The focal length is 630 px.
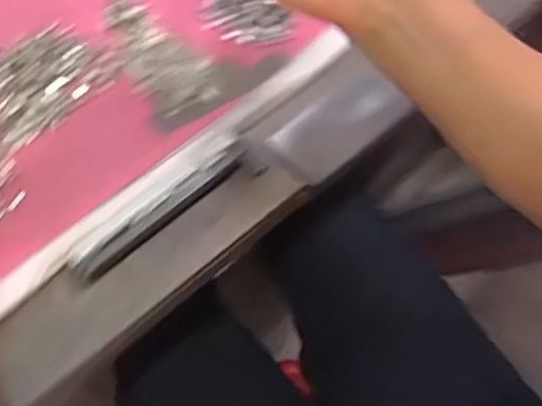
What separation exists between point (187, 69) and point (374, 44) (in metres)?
0.179

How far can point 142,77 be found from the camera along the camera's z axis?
48.7cm

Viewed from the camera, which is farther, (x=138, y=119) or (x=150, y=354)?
(x=150, y=354)

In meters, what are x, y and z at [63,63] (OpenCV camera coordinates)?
(-0.163, -0.110, 0.471)

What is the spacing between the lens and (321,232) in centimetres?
65.8

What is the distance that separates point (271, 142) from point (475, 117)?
0.155 meters

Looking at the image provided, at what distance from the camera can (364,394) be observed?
0.627 metres

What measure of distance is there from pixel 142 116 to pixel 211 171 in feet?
0.263

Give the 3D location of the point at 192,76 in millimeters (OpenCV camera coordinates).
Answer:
(-62, -100, 494)

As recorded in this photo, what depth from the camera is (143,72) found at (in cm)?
48.8

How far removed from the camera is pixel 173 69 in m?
0.494

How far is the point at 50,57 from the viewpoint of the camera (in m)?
0.474

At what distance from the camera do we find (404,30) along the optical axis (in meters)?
0.352

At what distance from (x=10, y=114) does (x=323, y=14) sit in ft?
0.813

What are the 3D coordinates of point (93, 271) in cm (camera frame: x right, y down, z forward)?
(-11.9, 4.7, 41.5)

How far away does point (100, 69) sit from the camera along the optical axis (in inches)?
18.98

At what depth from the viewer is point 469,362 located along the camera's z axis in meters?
0.630

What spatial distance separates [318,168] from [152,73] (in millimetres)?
146

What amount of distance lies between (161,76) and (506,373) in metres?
0.391
